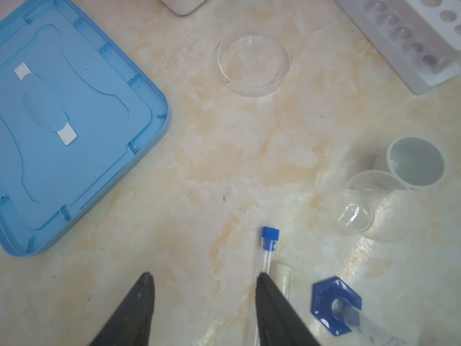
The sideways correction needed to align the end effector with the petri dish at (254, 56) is 71 millimetres to the right.
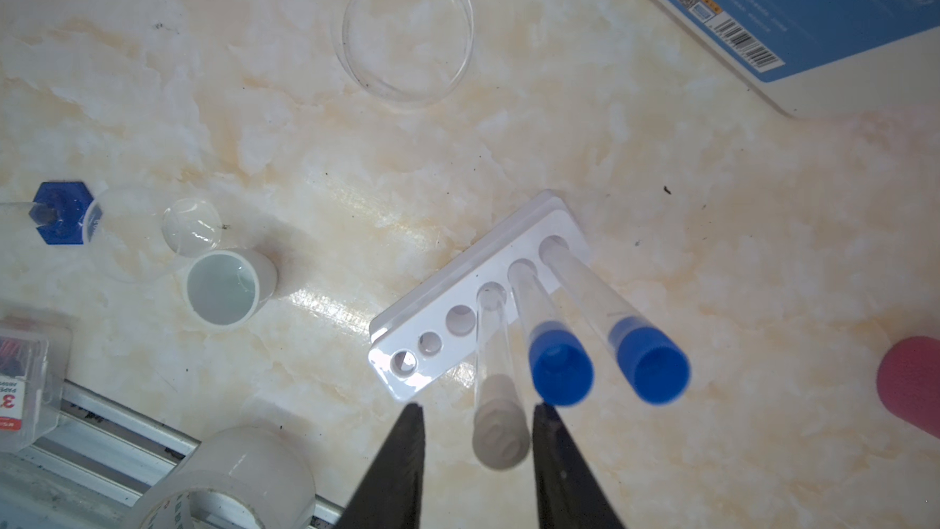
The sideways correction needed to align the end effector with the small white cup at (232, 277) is 152 millimetres to the left.
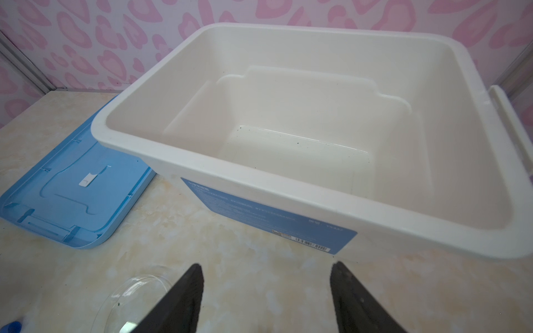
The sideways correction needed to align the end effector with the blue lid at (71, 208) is 329 millimetres to the left.
